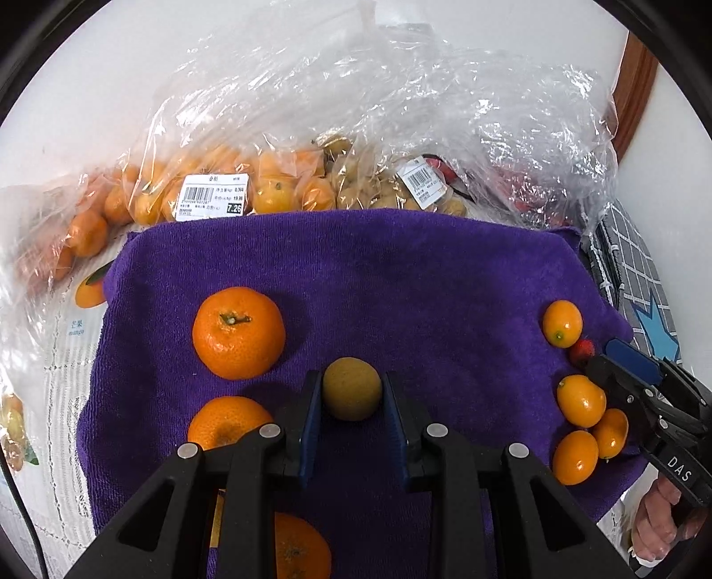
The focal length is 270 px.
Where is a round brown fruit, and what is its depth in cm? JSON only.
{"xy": [351, 388], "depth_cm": 10.8}
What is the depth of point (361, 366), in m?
0.115
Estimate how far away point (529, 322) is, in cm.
16.8
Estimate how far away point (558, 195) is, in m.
0.197
